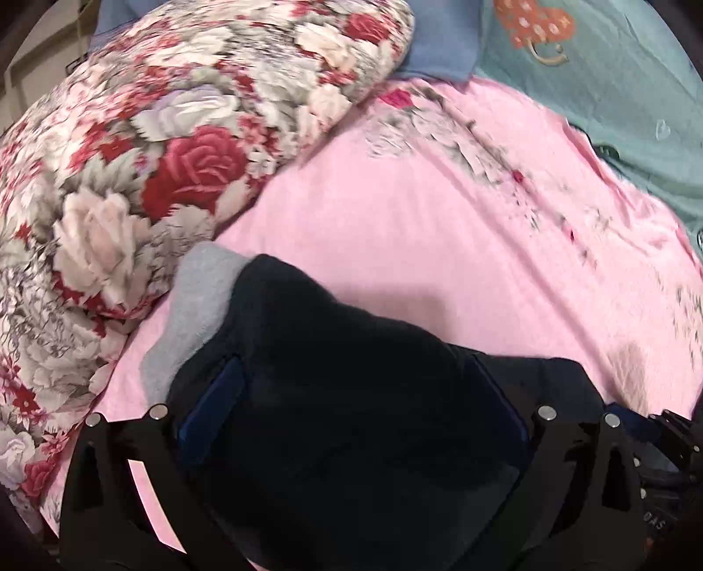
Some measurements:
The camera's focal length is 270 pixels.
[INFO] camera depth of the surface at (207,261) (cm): 12.2
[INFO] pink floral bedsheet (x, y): (440,246)
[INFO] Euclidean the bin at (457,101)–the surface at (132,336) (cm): Not in frame
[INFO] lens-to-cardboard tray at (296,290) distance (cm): No cardboard tray visible
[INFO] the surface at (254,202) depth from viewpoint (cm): 20.9
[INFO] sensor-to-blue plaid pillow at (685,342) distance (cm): Not in frame
